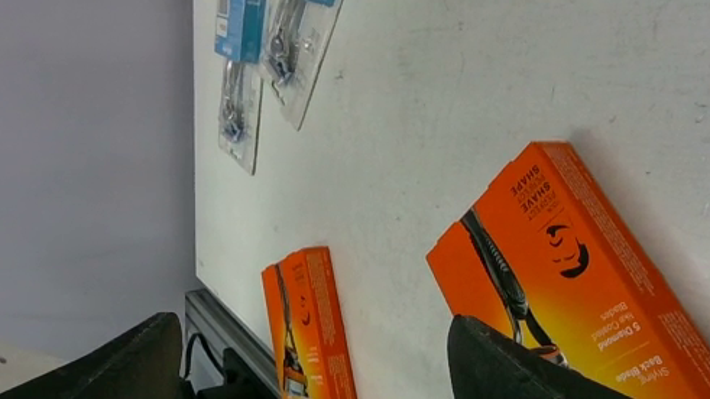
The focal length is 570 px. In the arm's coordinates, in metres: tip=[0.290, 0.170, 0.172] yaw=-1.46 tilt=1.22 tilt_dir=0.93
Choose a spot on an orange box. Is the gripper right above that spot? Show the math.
Orange box: pixel (307, 324)
Where the gripper would land: (689, 259)
Offset right in the image ≈ -0.285 m
Offset up in the image ≈ -0.106 m
Image right, in the arm's axes = (cos(yaw), sin(yaw)) = (cos(-1.46), sin(-1.46)) = (0.111, -0.994)
Image up, in the arm's axes = (-sin(yaw), cos(yaw)) = (0.994, 0.111)
Move = offset right * image right + offset up * image up = -0.285 * (0.111, -0.994) + (-0.106) * (0.994, 0.111) = (-0.137, 0.272) m
Target = tip + move = (0.290, 0.170) + (-0.137, 0.272) = (0.153, 0.442) m
Length of the move = sqrt((-0.137)^2 + 0.272^2) = 0.305 m
Lined up (within 0.02 m)? 0.305 >= 0.02, so no
